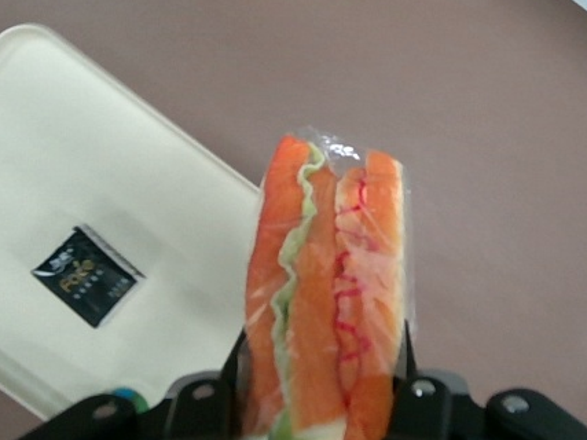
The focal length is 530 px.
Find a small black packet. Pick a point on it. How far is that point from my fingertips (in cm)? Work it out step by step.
Where the fingertips would meet: pixel (330, 342), depth: about 15.5 cm
Small black packet: pixel (90, 277), depth: about 43.9 cm
Forward = object depth - fingertip depth = 43.9 - 15.5 = 28.4 cm
Right of the fingertips: about -21.9 cm
Down from the fingertips: about 4.4 cm
Total distance = sqrt(forward^2 + right^2 + down^2) = sqrt(28.4^2 + (-21.9)^2 + 4.4^2) = 36.1 cm
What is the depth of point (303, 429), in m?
0.111
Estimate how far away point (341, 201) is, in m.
0.161
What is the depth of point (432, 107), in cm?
50.9
